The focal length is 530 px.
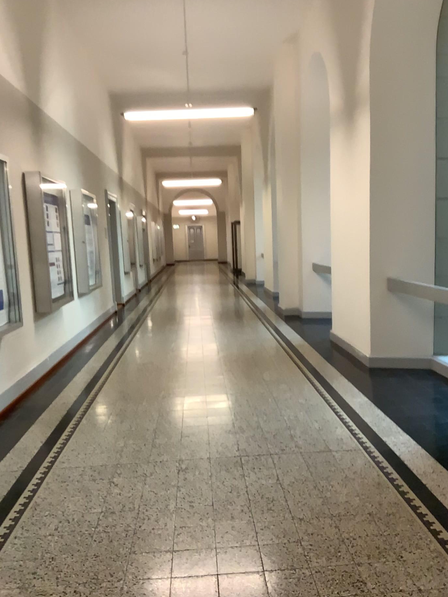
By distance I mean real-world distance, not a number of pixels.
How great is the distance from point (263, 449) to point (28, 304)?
8.72ft

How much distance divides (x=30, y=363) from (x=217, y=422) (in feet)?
6.54

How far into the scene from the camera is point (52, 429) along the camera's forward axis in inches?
160

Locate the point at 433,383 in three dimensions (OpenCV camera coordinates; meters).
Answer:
(1.88, 0.76, 4.72)

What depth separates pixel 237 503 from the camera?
284 cm

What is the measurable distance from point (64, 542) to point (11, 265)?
276cm

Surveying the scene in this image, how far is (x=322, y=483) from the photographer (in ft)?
9.89

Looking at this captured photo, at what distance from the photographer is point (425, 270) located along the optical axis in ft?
15.7

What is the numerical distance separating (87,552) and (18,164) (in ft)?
11.5

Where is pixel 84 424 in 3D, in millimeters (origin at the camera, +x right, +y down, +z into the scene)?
(-1096, 995, 4146)

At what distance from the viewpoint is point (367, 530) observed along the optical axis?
2.53 m

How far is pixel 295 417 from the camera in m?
4.10

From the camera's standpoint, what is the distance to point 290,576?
2220 mm

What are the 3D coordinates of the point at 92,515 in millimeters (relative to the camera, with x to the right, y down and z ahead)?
(-694, 1143, 2770)

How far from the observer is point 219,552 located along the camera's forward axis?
241 centimetres

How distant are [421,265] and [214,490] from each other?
9.64 feet

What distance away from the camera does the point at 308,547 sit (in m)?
2.41

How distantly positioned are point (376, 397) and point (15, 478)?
9.35 ft
